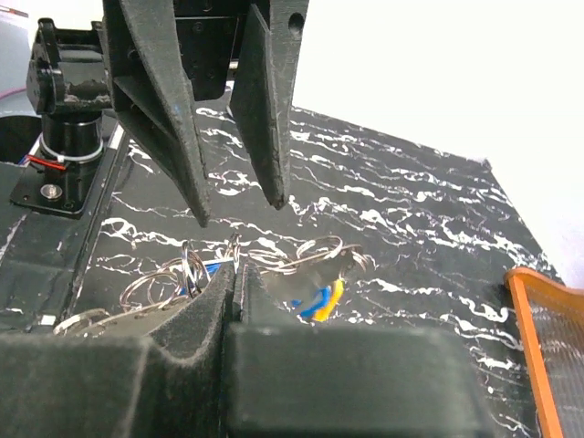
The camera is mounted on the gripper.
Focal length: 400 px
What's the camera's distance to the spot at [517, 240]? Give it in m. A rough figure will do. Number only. 0.71
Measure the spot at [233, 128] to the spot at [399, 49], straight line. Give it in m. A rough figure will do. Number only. 0.34
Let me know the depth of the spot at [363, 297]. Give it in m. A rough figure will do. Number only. 0.48
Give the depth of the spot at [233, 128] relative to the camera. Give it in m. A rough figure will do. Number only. 0.61
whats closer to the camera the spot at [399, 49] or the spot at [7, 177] spot at [7, 177]
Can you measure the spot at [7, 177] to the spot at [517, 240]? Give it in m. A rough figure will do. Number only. 0.76
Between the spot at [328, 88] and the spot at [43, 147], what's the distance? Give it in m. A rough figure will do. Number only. 0.52
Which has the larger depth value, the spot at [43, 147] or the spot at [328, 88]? spot at [328, 88]
